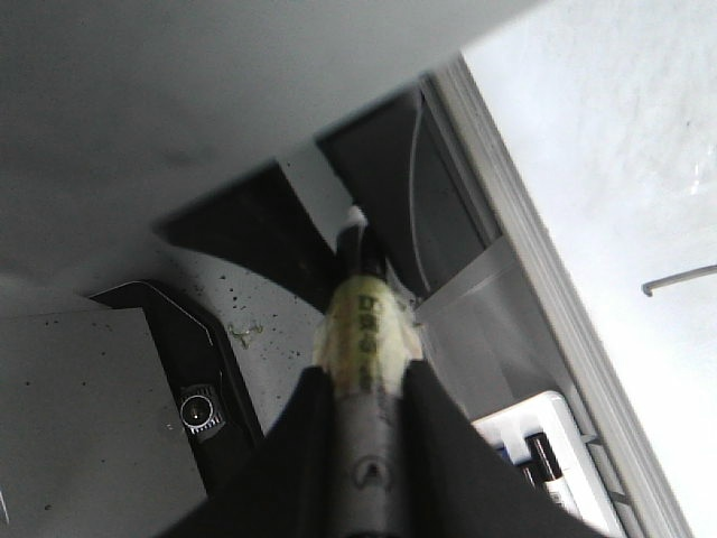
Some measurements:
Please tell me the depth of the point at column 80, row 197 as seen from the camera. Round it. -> 7 centimetres.
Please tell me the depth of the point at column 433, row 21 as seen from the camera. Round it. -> 6 centimetres.
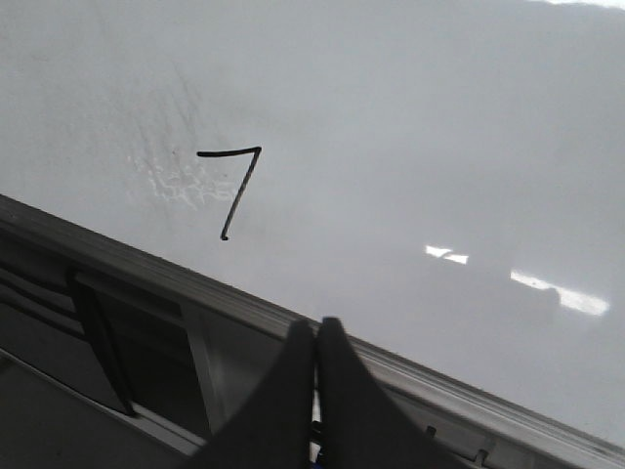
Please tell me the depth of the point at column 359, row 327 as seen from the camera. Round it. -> 28 centimetres.
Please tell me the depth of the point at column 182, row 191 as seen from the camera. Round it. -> 33 centimetres.
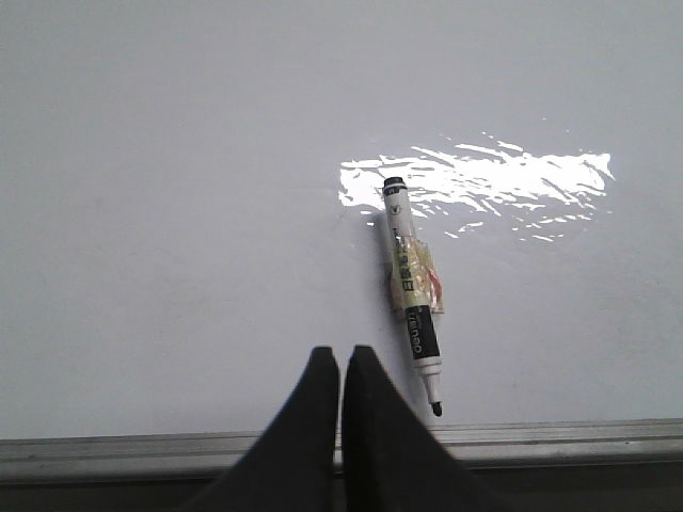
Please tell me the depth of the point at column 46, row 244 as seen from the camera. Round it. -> 31 centimetres.
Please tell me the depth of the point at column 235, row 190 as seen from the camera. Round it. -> 34 centimetres.
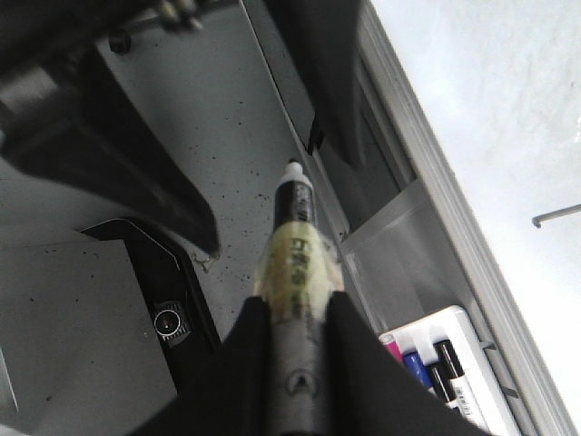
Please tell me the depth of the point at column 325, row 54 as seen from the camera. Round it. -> 11 centimetres.
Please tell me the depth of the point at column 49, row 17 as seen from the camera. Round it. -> 9 centimetres.
